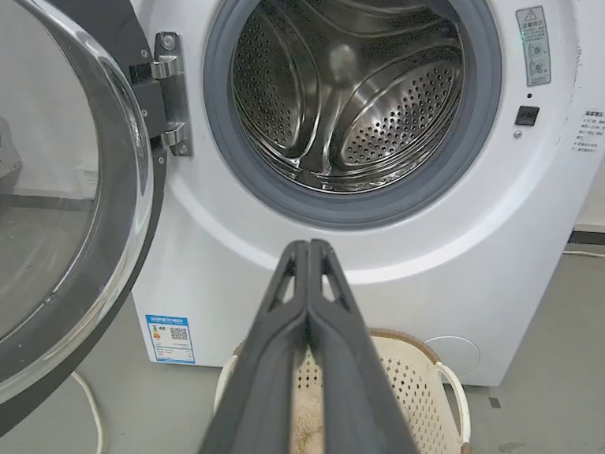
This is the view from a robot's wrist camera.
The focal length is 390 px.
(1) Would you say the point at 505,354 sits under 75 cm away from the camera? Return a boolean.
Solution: True
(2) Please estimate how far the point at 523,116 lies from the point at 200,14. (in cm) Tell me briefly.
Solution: Approximately 37.5 cm.
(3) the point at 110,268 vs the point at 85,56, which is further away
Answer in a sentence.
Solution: That's the point at 110,268.
